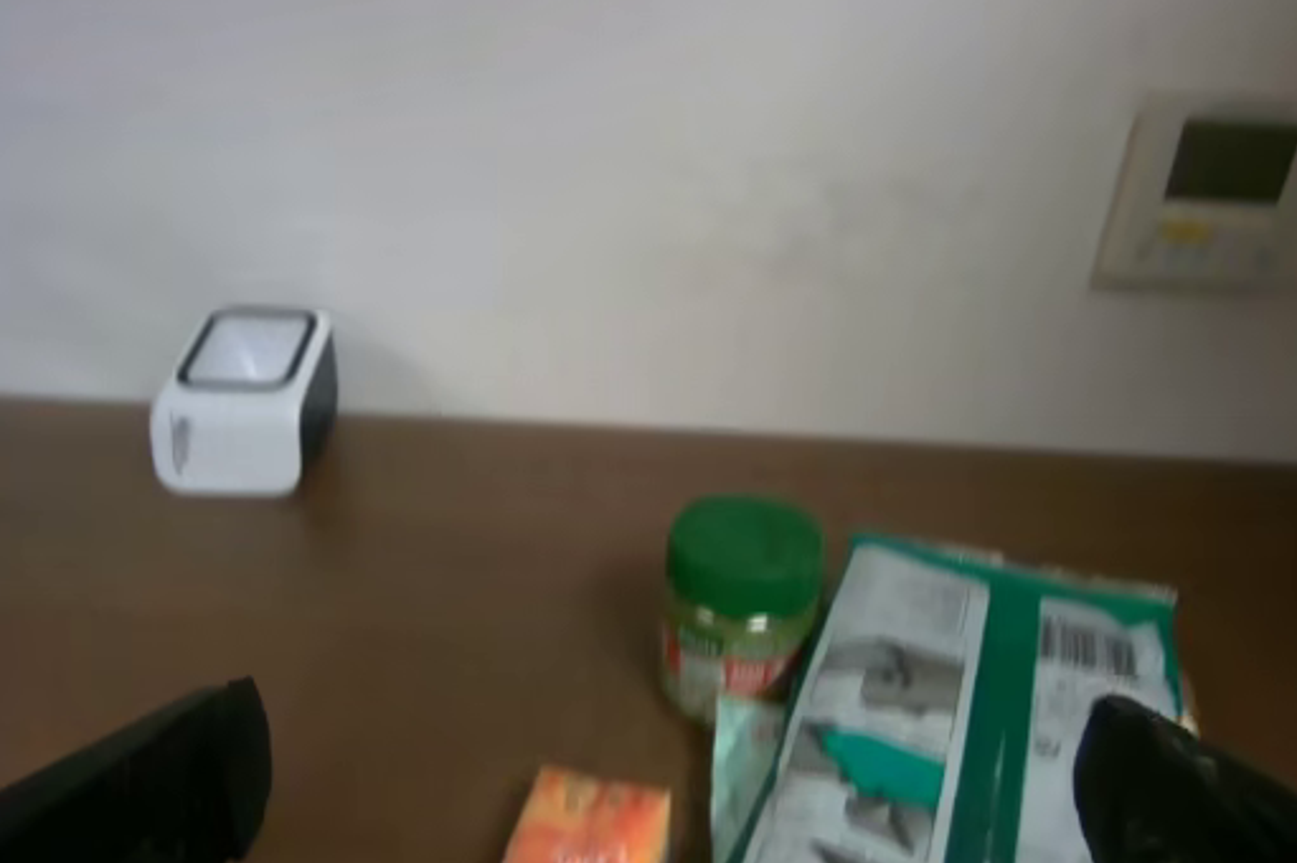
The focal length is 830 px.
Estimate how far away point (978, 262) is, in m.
0.585
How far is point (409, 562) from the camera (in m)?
0.461
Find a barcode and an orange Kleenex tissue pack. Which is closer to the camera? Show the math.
Barcode: at (1079, 645), depth ≈ 32.4 cm
Orange Kleenex tissue pack: at (590, 833), depth ≈ 27.3 cm
Comparison: 27.3 < 32.4
Answer: orange Kleenex tissue pack
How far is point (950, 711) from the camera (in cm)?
29.3
